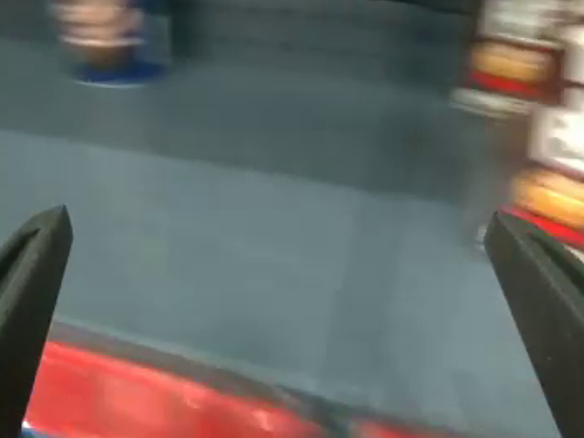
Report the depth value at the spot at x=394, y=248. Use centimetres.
Approx. 28 cm.
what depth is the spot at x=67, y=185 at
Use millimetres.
Approx. 301 mm.
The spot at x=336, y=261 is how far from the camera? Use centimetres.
Approx. 26 cm.
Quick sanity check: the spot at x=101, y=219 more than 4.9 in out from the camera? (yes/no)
Yes.
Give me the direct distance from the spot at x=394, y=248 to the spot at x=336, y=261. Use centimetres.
Approx. 3 cm.
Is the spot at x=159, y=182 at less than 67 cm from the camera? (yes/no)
Yes.
